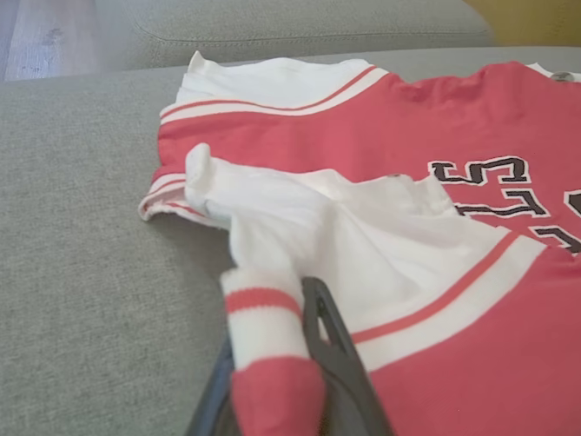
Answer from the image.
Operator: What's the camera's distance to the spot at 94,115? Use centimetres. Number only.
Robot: 26.6
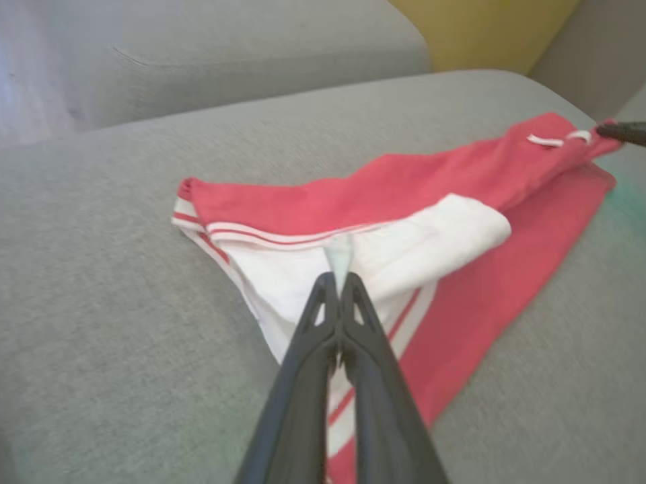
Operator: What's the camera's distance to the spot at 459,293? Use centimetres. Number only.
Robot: 20.5
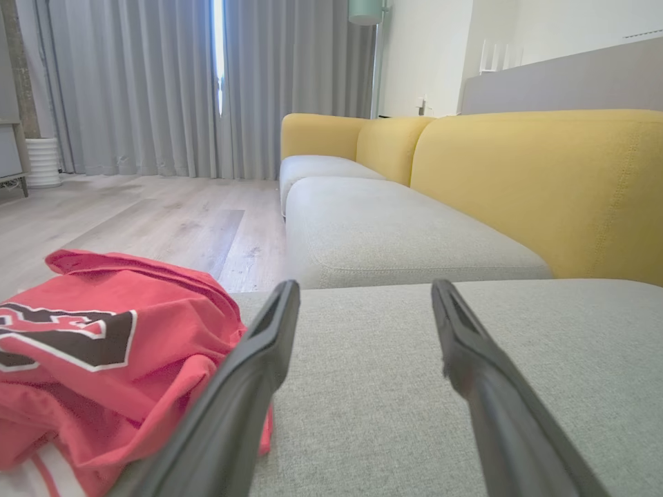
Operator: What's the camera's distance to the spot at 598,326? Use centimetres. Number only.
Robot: 35.8
